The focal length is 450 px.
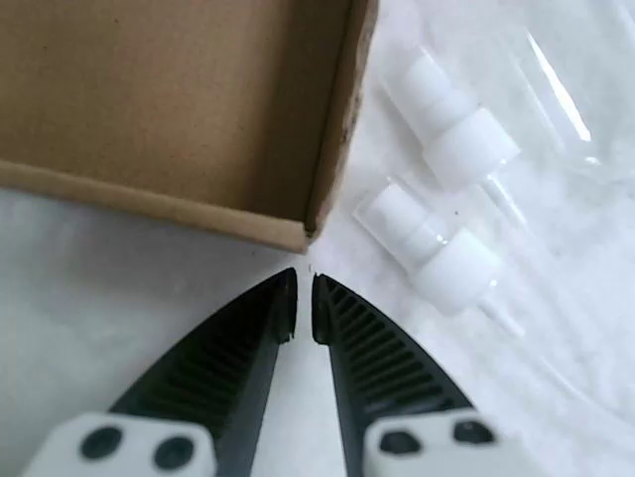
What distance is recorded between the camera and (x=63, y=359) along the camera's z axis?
0.151 m

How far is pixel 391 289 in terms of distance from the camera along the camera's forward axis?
16.3 cm

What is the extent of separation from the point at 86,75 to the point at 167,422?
13.3 centimetres

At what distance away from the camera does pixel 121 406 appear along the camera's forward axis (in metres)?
0.086

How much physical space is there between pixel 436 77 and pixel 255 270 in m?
0.092

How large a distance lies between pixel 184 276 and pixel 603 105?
0.169 meters

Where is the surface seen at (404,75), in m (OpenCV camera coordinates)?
(0.028, -0.058, 0.158)

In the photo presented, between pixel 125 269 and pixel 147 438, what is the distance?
0.308 feet

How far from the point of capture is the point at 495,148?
0.147m

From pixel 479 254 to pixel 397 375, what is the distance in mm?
66

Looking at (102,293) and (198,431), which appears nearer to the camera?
(198,431)

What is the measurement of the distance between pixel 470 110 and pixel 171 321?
0.125m

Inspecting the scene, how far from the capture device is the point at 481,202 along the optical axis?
0.165m

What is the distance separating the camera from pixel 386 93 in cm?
16.4

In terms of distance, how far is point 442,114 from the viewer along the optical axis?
151 millimetres

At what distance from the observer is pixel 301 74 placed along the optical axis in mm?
163

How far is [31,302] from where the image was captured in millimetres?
151

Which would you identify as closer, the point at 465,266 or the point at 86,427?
the point at 86,427

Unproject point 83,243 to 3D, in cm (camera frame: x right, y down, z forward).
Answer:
(-8.2, 0.2, 15.3)

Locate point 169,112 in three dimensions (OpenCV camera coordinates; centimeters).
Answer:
(-5.6, -4.5, 15.9)

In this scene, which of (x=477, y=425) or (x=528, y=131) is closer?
(x=477, y=425)
